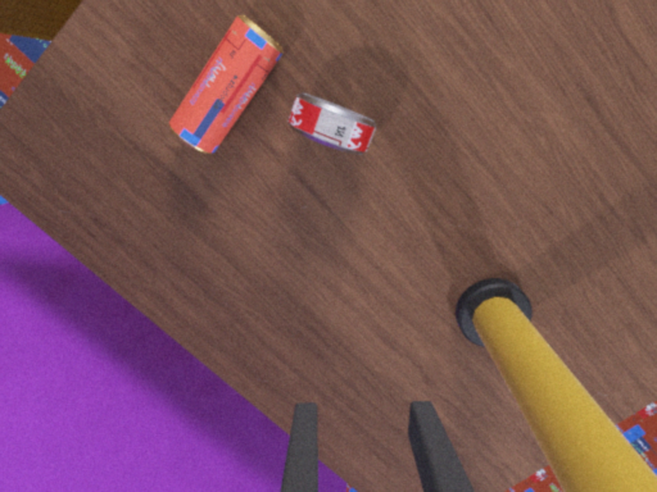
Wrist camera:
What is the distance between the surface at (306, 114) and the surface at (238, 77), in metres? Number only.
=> 0.078
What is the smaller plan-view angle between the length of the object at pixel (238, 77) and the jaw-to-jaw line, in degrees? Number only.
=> 52
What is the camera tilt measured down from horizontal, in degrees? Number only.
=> 70
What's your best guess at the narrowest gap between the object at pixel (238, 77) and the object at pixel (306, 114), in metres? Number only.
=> 0.037
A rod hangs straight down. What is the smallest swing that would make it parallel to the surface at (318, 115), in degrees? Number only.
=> 69
